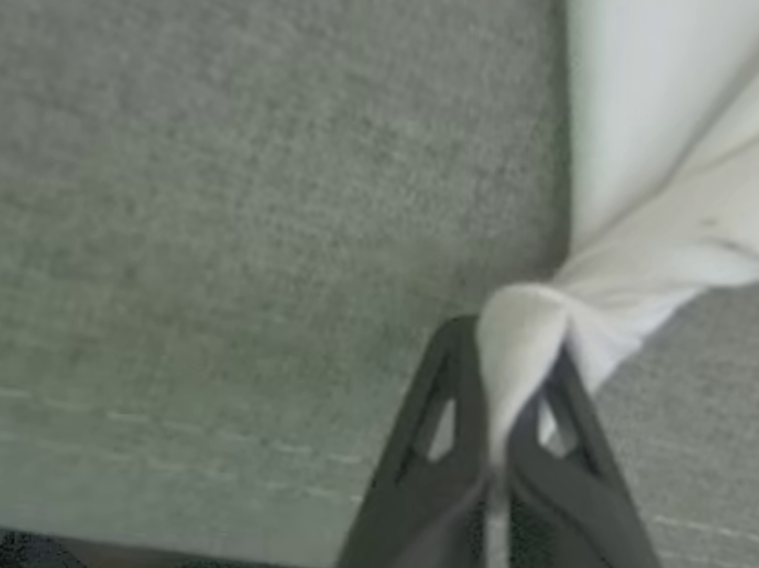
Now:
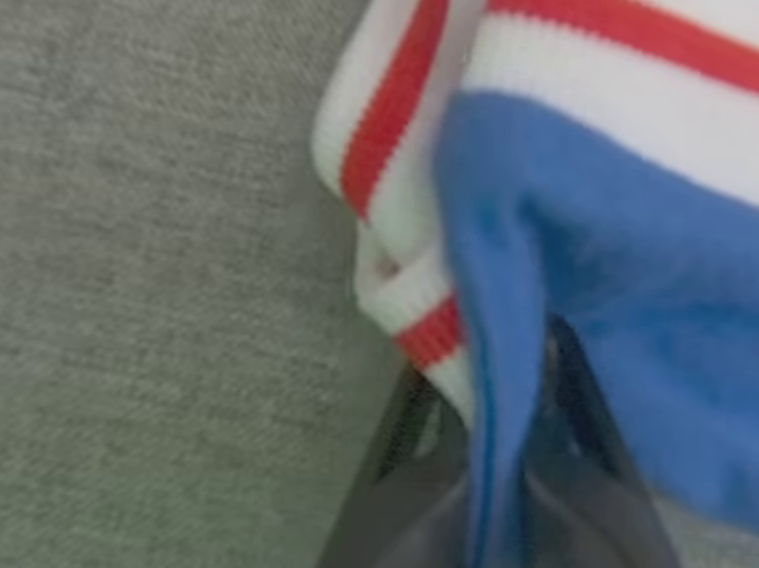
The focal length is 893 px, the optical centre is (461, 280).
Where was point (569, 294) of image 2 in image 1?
moved
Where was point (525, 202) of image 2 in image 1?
moved
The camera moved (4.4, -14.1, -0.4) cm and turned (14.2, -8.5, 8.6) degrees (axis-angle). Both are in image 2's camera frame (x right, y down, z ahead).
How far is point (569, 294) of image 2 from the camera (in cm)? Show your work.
In image 1: it moved, so can't triangulate
Depth ≈ 9.8 cm
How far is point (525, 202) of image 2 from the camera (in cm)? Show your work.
In image 1: it moved, so can't triangulate
Depth ≈ 8.7 cm
